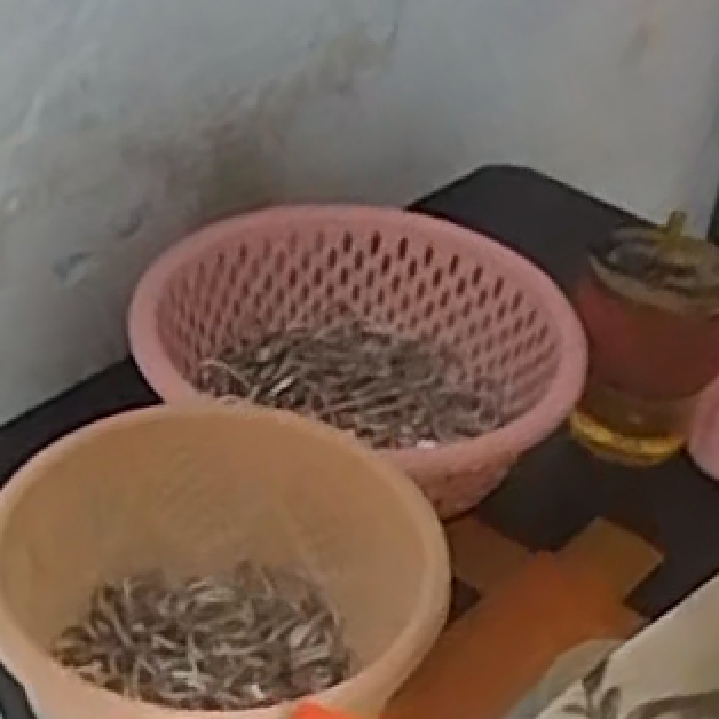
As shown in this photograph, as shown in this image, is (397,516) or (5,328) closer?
(397,516)

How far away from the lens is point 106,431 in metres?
0.597

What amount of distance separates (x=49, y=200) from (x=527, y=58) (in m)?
0.442

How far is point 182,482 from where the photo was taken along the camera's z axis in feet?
2.058

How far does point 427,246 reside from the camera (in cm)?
80.6

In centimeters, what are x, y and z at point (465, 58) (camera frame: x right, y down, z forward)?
(7.2, -20.2, 95.8)

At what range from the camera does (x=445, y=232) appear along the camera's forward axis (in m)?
0.805

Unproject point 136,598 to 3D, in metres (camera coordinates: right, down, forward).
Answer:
(-0.097, 0.104, 0.638)

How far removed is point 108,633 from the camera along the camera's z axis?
0.614 meters

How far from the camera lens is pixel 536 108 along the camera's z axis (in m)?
1.081

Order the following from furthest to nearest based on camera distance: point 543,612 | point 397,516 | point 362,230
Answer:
point 362,230 > point 543,612 > point 397,516

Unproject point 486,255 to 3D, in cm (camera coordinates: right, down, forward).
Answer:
(7.0, -5.8, 79.3)

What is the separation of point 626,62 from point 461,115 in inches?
8.59

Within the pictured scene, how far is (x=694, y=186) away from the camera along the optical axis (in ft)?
4.278

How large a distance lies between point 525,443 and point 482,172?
0.371m

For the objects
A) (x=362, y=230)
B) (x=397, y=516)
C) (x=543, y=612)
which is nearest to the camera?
(x=397, y=516)

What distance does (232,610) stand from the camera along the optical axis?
2.115 ft

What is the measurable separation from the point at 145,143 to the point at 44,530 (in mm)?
240

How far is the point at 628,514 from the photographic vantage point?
750 millimetres

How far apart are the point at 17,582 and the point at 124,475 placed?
0.202ft

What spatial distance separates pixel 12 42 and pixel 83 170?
0.286 ft

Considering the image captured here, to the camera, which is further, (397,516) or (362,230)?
(362,230)
